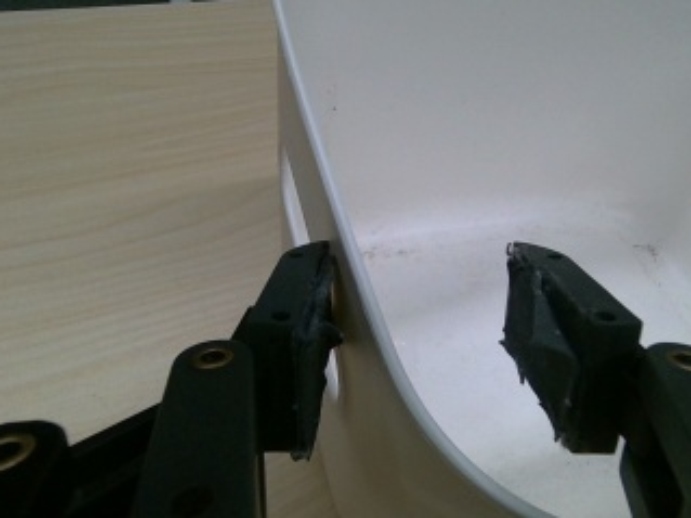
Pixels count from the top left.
Along the camera's viewing axis, pixel (627, 265) is 27 cm out.
In this image, the depth of pixel (328, 274) is roughly 10 cm.
Of pixel (79, 133) and pixel (306, 376), the camera is farther from pixel (79, 133).
The distance from pixel (306, 376) to pixel (546, 259) is 5 cm.
In this image, the depth of pixel (55, 50) is roughly 35 cm.
